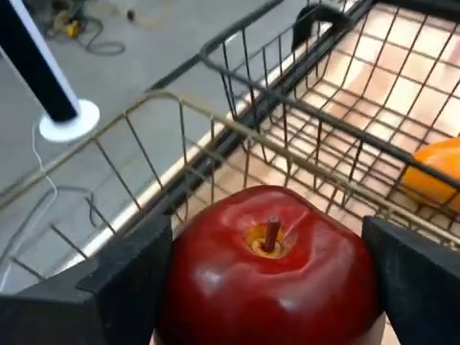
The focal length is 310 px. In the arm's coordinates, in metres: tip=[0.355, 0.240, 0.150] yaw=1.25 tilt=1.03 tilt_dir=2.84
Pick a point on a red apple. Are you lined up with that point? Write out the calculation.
Red apple: pixel (272, 276)
Where the gripper would land, going straight down: (269, 229)
Error right in the image: about 0.000 m
Error up in the image: about -0.024 m
Image right, in the arm's axes = (cos(yaw), sin(yaw)) = (cos(1.25), sin(1.25)) = (0.315, 0.949)
Image up, in the arm's axes = (-sin(yaw), cos(yaw)) = (-0.949, 0.315)
Move = error right * image right + error up * image up = 0.000 * (0.315, 0.949) + (-0.024) * (-0.949, 0.315) = (0.023, -0.008) m
New position = tip + move = (0.355, 0.240) + (0.023, -0.008) = (0.378, 0.232) m
Length of the move = sqrt(0.023^2 + (-0.008)^2) = 0.024 m
Lined up (within 0.02 m)? 0.024 >= 0.02, so no
